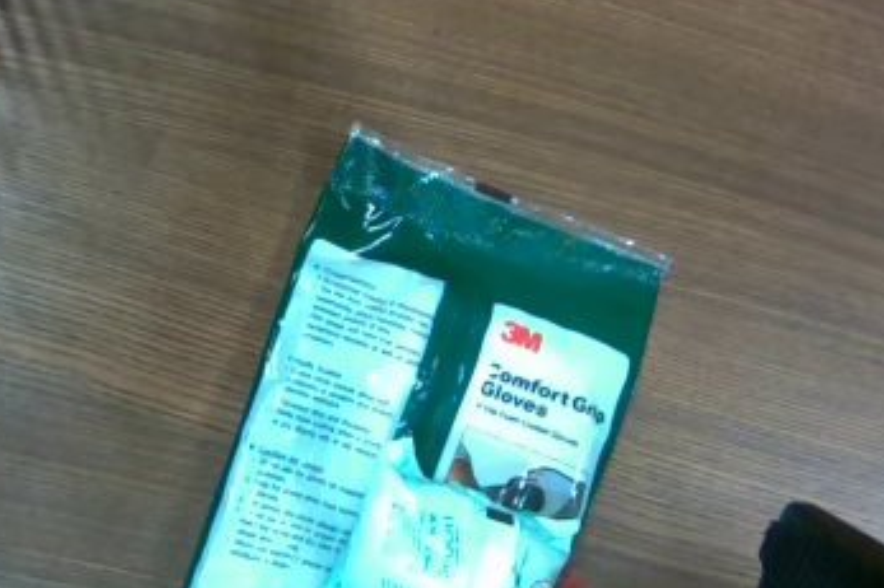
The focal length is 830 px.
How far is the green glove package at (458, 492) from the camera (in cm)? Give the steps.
Actual size ≈ 12.5 cm
Edge pixels: (245, 420), (576, 533)
Size in the image = √((576 − 245)² + (533 − 420)²) = 350 px
Distance = focal length × actual size / size in the image = 830 × 12.5 / 350 = 29.6 cm
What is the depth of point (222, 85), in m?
0.319
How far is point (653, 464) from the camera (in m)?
0.322
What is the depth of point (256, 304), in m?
0.309
